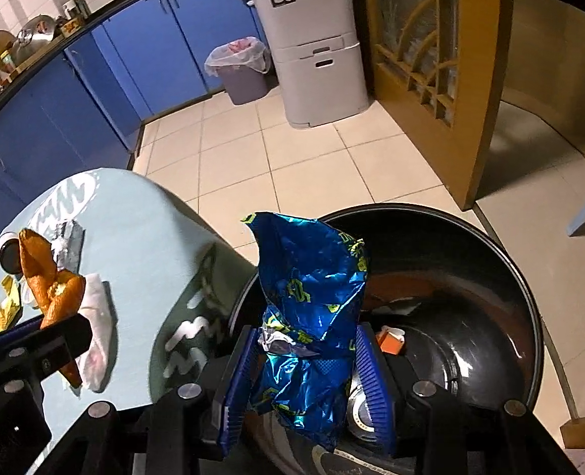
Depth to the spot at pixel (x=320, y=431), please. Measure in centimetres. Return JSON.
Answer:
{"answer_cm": 9.6}
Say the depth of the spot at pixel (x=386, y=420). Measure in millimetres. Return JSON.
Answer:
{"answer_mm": 66}
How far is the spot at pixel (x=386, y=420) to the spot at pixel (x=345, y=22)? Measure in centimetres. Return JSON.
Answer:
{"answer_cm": 118.1}
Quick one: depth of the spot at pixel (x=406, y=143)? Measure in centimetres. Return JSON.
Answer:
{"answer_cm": 106.9}
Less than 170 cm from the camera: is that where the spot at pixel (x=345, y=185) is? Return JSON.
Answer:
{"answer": true}
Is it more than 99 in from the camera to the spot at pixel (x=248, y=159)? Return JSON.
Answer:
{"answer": false}
